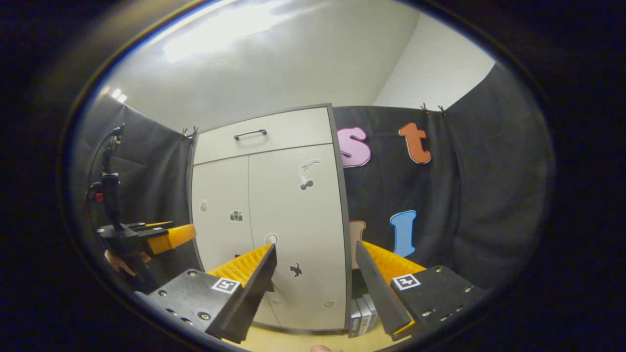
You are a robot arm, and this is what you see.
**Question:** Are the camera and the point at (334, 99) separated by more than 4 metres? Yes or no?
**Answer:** No.

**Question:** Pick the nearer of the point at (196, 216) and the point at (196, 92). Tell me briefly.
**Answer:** The point at (196, 216) is closer.

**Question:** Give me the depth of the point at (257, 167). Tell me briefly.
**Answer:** Depth: 0.44 metres.

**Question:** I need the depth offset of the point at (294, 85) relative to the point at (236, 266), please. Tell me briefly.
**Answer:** By about 1.71 metres.

